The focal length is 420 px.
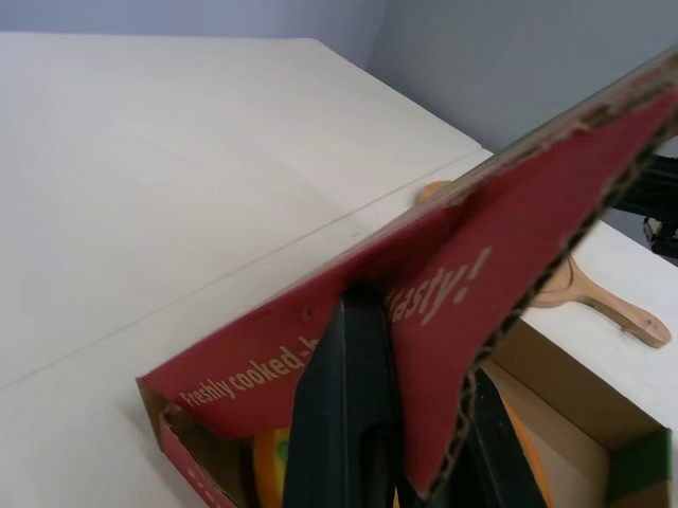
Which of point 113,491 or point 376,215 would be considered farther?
point 376,215

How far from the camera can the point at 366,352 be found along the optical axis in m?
0.07

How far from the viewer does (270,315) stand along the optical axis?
0.10 m

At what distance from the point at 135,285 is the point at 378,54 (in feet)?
2.55

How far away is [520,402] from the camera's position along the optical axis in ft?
0.98

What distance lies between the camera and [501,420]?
6.3 centimetres

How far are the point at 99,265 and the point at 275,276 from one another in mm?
122

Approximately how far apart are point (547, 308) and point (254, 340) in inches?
15.17

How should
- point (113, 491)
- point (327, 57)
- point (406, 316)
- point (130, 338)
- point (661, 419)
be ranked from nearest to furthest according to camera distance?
point (406, 316)
point (113, 491)
point (130, 338)
point (661, 419)
point (327, 57)

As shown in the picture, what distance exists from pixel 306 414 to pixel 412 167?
51.8cm

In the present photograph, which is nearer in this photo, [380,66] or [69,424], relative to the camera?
[69,424]

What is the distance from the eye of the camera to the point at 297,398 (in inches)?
2.61

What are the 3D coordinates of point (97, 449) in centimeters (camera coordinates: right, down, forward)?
(-11.7, 9.5, 20.1)

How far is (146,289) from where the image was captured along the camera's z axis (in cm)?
27.9

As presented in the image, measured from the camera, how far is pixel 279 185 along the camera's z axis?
420 millimetres

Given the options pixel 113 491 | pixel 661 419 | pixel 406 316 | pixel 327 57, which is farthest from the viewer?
pixel 327 57

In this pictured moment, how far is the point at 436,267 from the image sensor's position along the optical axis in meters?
0.07

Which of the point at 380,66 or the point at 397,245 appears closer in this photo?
the point at 397,245

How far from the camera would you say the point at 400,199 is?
0.48m

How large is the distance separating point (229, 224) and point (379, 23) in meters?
0.81

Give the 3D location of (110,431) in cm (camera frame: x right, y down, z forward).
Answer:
(-11.5, 8.9, 20.9)

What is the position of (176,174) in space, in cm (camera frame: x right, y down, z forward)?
(-14.8, -7.3, 37.9)

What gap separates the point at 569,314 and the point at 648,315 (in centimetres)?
10.5
